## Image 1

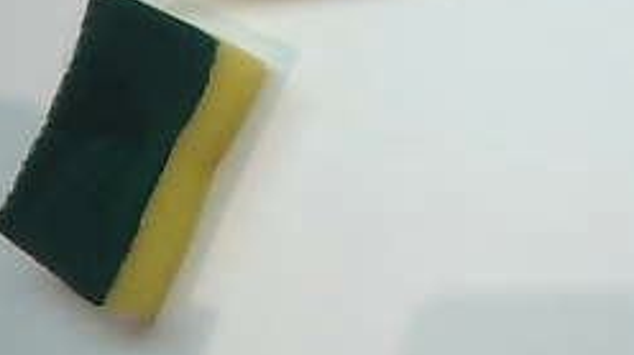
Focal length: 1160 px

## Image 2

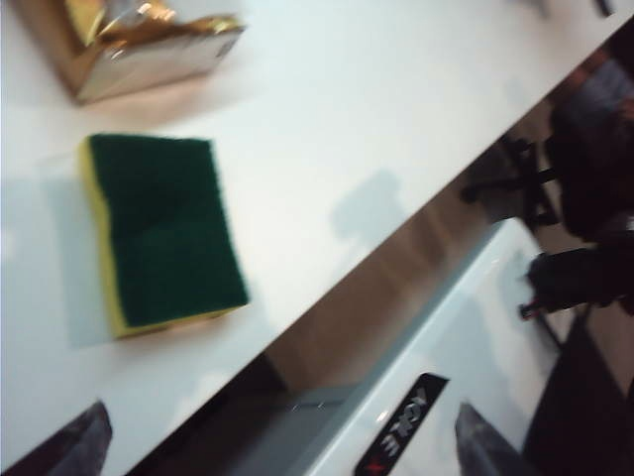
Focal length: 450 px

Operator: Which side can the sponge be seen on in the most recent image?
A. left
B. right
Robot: A
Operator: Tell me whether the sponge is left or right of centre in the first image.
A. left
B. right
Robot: A
